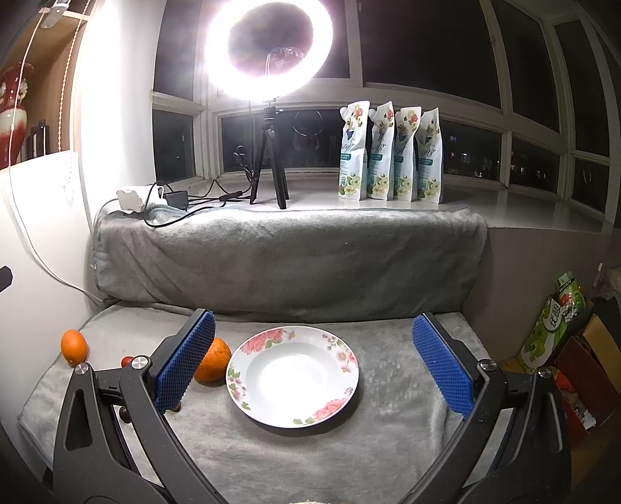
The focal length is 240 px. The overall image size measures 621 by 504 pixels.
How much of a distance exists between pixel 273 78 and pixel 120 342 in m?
0.60

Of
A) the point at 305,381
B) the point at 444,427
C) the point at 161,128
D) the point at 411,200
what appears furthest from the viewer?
the point at 161,128

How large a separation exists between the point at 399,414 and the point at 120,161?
819 millimetres

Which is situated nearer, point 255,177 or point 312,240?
point 312,240

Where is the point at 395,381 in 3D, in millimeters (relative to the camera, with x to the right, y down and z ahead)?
(119, 196, 287)

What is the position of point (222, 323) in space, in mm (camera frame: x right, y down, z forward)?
(-171, 150, 415)

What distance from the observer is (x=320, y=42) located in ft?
1.05

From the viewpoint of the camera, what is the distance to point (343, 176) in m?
0.52

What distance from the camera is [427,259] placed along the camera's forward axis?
372 millimetres

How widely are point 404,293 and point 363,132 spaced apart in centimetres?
33.1

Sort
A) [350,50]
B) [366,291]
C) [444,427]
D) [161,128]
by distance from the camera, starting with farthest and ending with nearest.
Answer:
[350,50], [161,128], [366,291], [444,427]

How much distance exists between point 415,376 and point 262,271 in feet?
0.95

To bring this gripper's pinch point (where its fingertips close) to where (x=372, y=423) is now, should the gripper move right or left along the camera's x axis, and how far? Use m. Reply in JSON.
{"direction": "right", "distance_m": 0.073}

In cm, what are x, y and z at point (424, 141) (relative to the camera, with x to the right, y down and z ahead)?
(26.8, -24.8, 48.9)

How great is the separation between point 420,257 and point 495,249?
17.9cm

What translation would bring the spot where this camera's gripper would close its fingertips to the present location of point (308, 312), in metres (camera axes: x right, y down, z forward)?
(-0.007, 0.084, 0.286)

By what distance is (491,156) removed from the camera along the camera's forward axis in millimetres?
998

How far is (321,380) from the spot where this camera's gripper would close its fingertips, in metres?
0.23

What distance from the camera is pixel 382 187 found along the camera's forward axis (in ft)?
1.68

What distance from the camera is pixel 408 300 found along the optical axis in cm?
40.1

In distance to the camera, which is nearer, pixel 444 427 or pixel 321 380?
pixel 444 427

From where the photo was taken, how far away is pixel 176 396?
65 millimetres

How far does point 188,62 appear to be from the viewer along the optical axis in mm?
778

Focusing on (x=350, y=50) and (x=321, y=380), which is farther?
(x=350, y=50)

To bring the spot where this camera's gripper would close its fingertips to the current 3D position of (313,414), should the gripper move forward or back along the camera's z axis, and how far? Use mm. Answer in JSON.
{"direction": "forward", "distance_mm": 102}

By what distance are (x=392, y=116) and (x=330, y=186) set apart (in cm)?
30.9

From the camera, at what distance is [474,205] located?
0.50 meters
